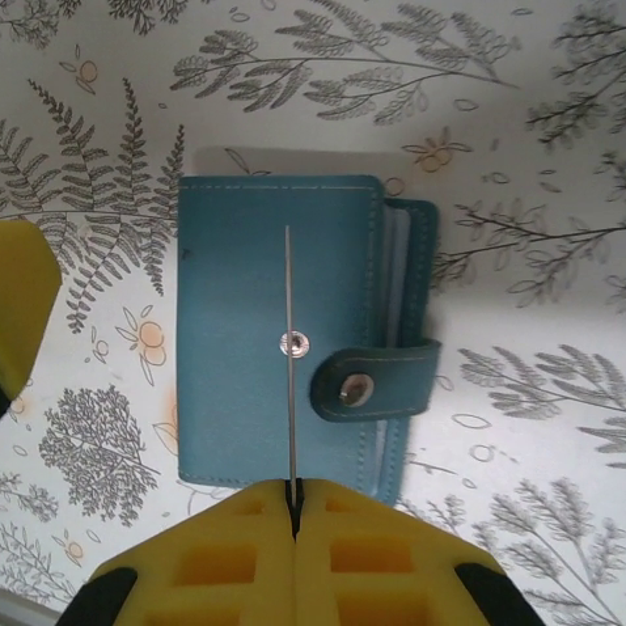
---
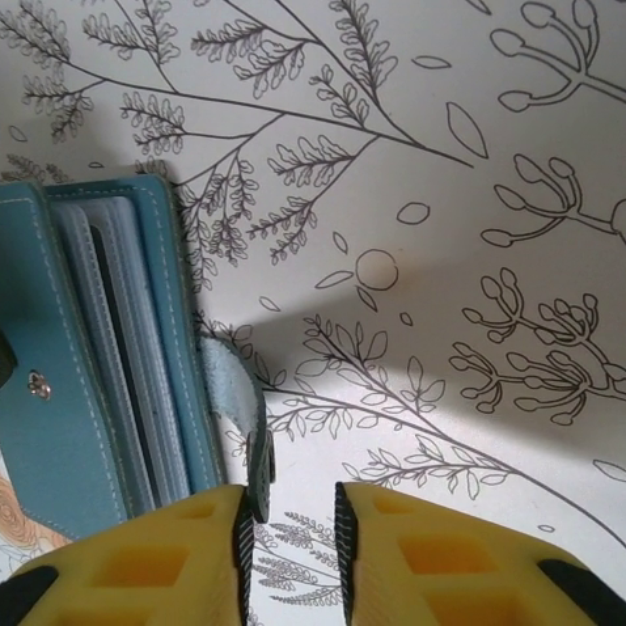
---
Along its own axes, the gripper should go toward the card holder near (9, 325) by 0.073 m to the left and 0.012 m up.
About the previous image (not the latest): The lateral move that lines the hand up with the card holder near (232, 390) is 0.019 m to the left.
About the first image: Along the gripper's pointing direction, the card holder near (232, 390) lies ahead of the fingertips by 0.074 m.
